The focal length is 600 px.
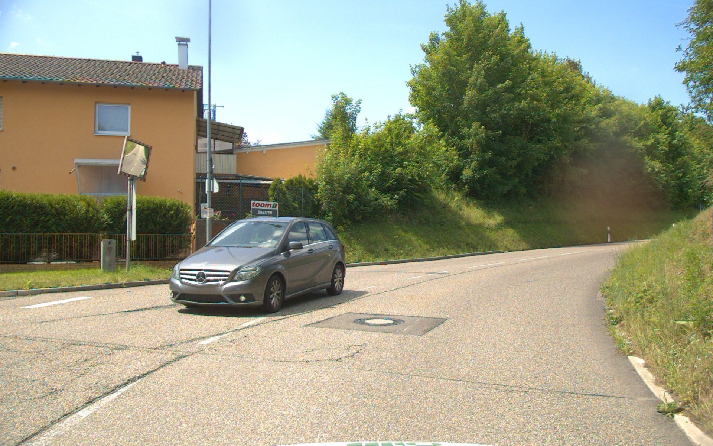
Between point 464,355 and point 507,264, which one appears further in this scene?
point 507,264

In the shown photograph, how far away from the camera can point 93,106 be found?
2414 cm

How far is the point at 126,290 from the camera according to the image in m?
12.9

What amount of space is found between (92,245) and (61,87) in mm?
9919

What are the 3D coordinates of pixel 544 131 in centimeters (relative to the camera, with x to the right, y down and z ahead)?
(1252, -576, 4124)

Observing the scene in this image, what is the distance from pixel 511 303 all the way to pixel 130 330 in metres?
6.44

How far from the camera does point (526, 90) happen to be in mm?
36038

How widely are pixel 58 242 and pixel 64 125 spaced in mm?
9263

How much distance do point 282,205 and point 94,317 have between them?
1284 centimetres

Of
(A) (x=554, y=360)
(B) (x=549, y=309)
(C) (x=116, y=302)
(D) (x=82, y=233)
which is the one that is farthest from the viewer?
(D) (x=82, y=233)

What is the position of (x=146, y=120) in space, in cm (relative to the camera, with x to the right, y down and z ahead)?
(-886, -385, 2463)

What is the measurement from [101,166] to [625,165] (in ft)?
150

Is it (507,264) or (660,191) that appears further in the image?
(660,191)

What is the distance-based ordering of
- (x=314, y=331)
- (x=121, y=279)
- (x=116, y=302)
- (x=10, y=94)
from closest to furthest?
(x=314, y=331) → (x=116, y=302) → (x=121, y=279) → (x=10, y=94)

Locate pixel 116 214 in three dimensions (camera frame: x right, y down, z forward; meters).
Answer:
(-7.14, -0.15, 17.39)

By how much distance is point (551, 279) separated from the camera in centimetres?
1518

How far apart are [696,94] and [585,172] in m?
36.7

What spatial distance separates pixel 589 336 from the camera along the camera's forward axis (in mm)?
7738

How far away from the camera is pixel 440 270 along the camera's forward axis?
700 inches

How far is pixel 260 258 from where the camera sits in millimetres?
10094

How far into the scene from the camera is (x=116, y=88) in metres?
24.3

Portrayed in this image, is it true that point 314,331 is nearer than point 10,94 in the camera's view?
Yes

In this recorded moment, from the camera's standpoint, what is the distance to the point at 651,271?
9.73 meters
